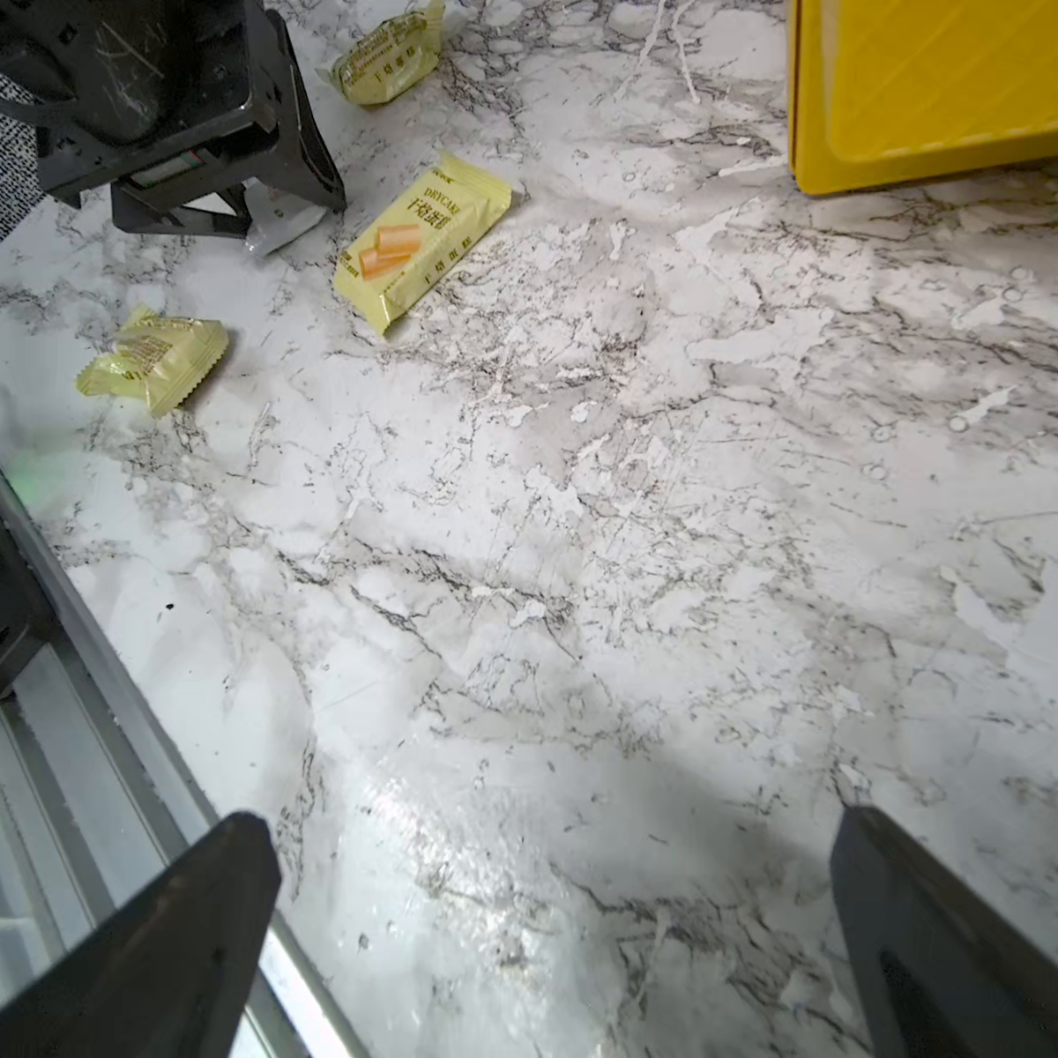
How long would the pale yellow packet at x=452, y=204 be if I held it up to a ruler?
Probably 0.085m.
How much distance separates the camera from the pale yellow packet at x=452, y=204?
Around 0.277m.
